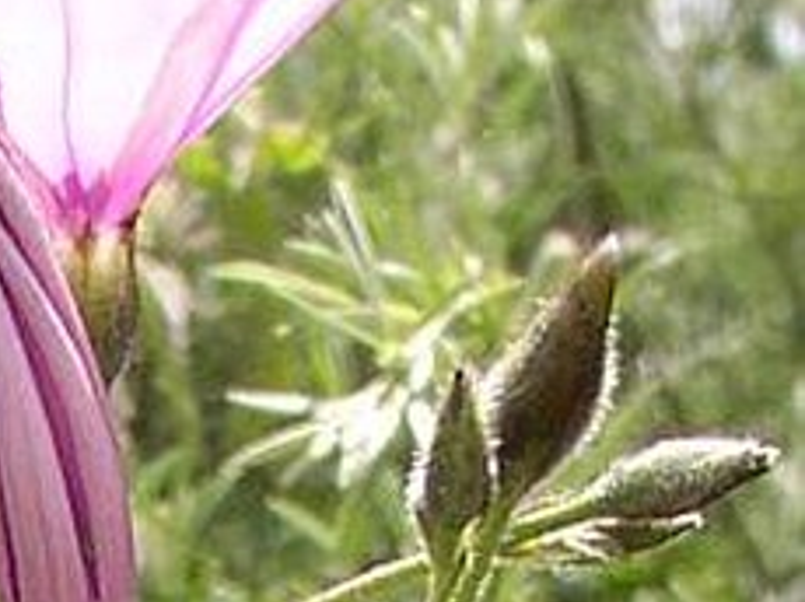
depth at the pointed green bud @ (x=554, y=376):
265 mm
distance camera to the bud cluster:
265 mm
camera range to the flower tube @ (x=36, y=435):
257 mm
distance from camera to the point at (x=127, y=152):
268 mm
the point at (x=551, y=383) depth (from camera):
265 mm
